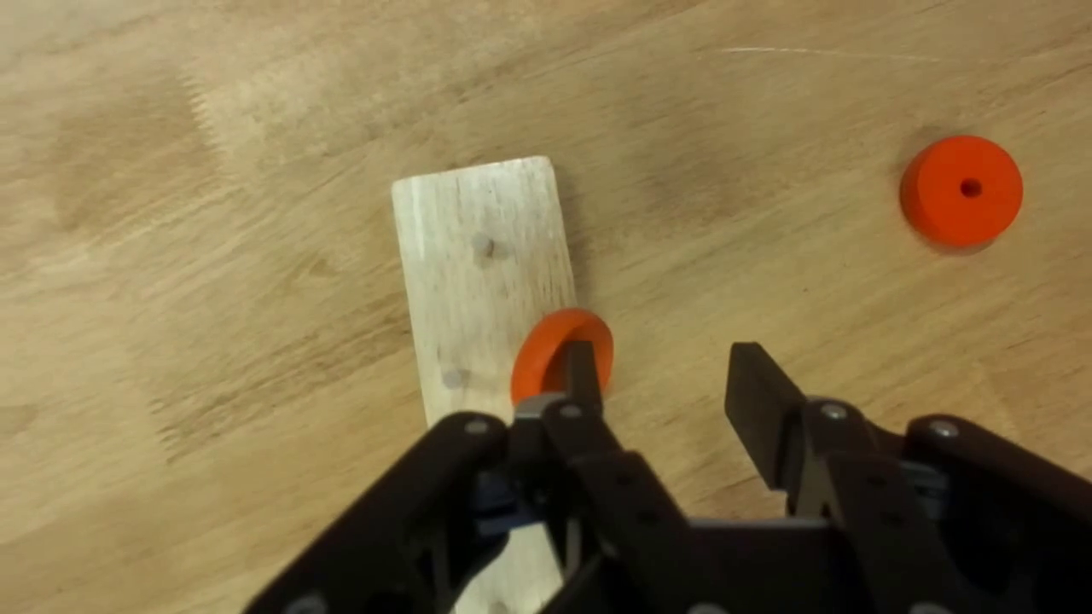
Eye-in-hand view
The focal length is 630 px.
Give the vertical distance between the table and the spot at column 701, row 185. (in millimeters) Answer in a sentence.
It's 0mm up.
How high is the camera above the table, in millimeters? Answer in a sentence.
It's 214mm up.
